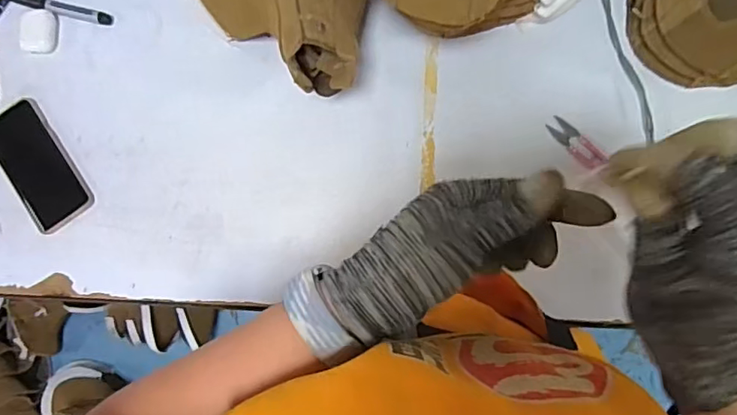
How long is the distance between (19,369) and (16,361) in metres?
0.03

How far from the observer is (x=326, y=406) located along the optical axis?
0.833ft

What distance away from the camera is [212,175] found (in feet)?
2.18

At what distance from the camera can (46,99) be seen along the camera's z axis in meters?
0.69

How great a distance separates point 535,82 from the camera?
67.1cm

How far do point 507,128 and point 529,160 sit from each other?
4.6 centimetres

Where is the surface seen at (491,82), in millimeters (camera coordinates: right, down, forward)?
(141, -144, 672)

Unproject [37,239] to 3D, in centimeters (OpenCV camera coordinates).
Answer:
(-41.6, 4.0, 66.1)

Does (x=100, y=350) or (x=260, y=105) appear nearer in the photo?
(x=260, y=105)

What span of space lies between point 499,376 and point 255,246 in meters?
0.42

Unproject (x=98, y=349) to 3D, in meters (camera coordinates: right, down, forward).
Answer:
(-0.781, 0.410, 1.504)

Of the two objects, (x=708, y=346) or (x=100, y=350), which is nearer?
(x=708, y=346)

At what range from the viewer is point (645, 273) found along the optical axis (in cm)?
28.9

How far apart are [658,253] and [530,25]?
0.46 meters

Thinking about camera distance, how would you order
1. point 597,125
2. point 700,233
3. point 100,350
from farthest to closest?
point 100,350 → point 597,125 → point 700,233

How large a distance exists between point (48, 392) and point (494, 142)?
1.36m

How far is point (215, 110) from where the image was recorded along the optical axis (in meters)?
0.67

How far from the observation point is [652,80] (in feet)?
2.21

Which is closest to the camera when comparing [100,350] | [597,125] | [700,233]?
[700,233]

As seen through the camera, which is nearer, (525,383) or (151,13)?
(525,383)

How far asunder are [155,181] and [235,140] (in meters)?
0.11

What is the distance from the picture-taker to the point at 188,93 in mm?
681

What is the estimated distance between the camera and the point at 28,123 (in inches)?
26.88
